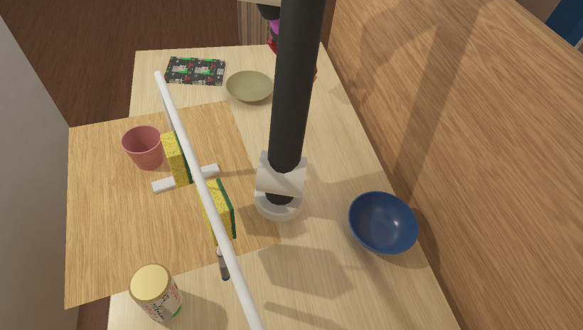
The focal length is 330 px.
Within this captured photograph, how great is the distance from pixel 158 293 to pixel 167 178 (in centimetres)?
32.9

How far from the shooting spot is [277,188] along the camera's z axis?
682 millimetres

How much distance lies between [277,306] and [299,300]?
45 millimetres

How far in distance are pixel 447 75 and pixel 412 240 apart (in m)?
0.34

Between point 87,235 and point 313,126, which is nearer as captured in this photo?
point 87,235

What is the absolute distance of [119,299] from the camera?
0.63m

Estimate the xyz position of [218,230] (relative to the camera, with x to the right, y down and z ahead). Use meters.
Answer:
(-0.087, 0.077, 0.394)

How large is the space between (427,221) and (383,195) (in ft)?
0.39

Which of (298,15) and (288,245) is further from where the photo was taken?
(288,245)

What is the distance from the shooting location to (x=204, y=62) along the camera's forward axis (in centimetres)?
108.9

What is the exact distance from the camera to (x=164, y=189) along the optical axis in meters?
0.78

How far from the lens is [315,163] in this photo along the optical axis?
880 millimetres

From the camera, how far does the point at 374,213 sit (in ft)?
2.59

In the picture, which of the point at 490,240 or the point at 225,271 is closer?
the point at 225,271

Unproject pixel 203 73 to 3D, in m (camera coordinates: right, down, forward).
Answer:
(-0.278, -0.289, 1.052)

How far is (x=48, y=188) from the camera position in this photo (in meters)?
1.10

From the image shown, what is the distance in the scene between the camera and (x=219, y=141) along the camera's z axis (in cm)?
89.9
